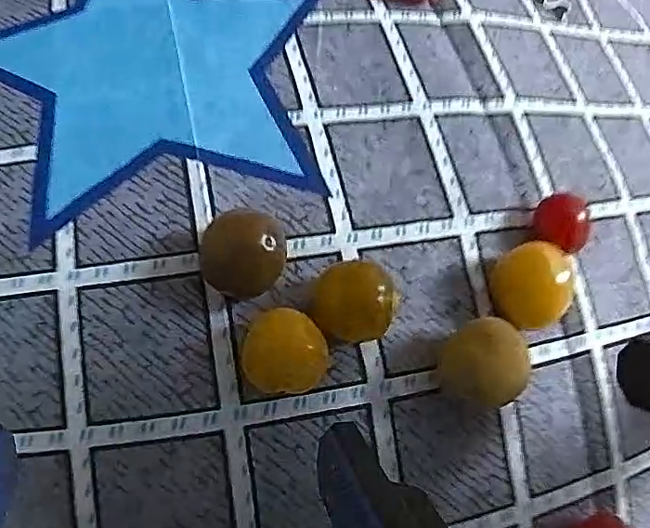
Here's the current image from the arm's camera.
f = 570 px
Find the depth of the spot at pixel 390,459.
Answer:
14.6cm.
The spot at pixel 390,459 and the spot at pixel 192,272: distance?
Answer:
7.3cm.
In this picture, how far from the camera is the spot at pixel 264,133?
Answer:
17.3cm.
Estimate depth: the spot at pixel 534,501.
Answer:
15.1cm.
